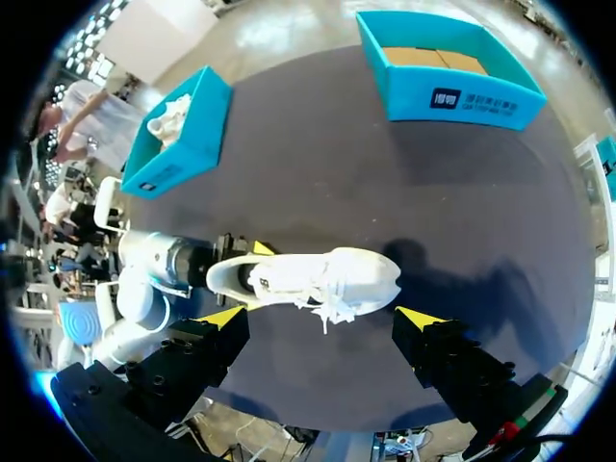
What is the true 3D distance from the shoe at 309,278 to pixel 287,283? Answer in mm.
=> Just about 31 millimetres.
how far the empty box at 452,95 from pixel 459,230
Answer in mm.
=> About 241 millimetres apart.
Compute the norm of the vector from pixel 424,135 to pixel 242,182. Answer in mm.
=> It comes to 391 millimetres.
